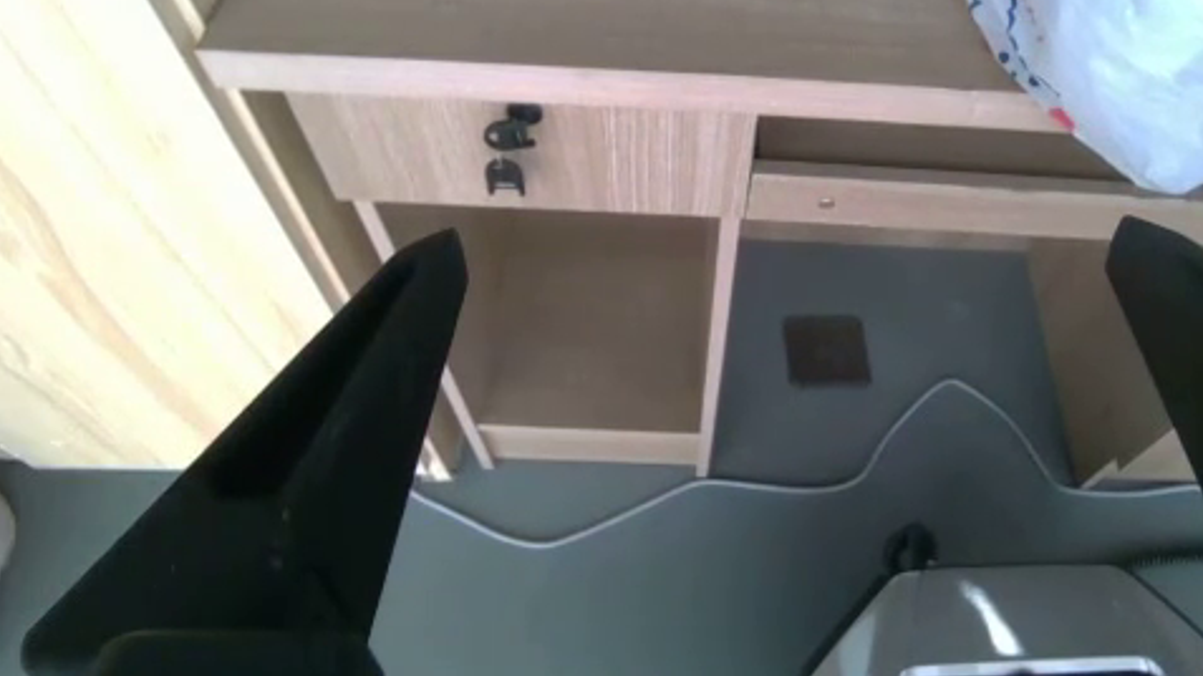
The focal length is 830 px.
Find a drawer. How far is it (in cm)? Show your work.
Pixel: (619, 160)
Endpoints: (311, 146), (747, 166)
Size in the image = √((747 − 311)² + (166 − 146)²) = 436 px
Real size ≈ 27.2 cm
Depth = focal length × real size / size in the image = 830 × 27.2 / 436 = 51.8 cm
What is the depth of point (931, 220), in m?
0.571
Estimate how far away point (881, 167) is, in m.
0.541
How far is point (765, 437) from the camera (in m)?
1.045
